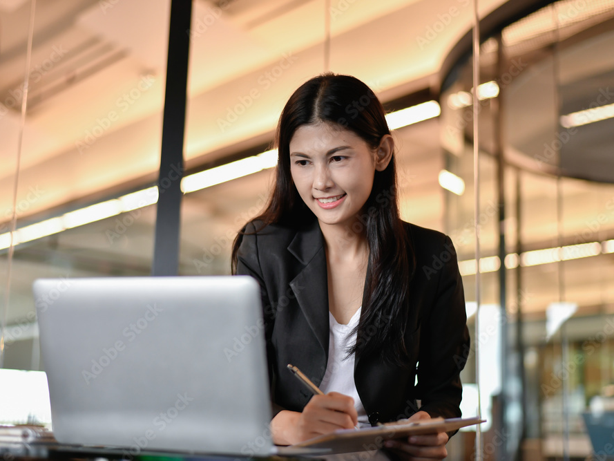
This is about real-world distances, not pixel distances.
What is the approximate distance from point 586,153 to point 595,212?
0.34m

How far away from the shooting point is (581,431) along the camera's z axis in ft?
10.5

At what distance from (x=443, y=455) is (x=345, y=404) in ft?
1.13

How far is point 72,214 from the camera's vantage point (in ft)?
10.3

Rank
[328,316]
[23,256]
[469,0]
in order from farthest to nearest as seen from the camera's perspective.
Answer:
[469,0] → [23,256] → [328,316]

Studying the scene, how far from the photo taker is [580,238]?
3.31 metres

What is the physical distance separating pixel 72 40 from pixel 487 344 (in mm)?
3072

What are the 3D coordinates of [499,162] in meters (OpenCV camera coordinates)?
(1.28, -0.46, 3.96)

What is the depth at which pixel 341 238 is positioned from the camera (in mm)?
1557

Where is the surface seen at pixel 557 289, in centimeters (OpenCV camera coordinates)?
(147, 35, 349)

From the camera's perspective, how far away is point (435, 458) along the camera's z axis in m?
1.16

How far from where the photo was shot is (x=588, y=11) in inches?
126

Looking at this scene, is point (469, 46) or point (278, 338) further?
point (469, 46)

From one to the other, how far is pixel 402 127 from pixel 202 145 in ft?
4.29

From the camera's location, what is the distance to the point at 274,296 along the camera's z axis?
1455mm

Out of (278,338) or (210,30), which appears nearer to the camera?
(278,338)

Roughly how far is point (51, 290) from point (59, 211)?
2.48 meters

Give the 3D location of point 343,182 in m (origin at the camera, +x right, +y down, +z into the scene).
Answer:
(0.09, -0.11, 1.40)

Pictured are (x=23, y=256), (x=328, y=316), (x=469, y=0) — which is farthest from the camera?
(x=469, y=0)

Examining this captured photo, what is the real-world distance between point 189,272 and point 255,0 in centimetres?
167

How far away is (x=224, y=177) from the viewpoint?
342cm

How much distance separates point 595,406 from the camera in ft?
10.4

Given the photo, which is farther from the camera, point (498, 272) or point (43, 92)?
point (498, 272)
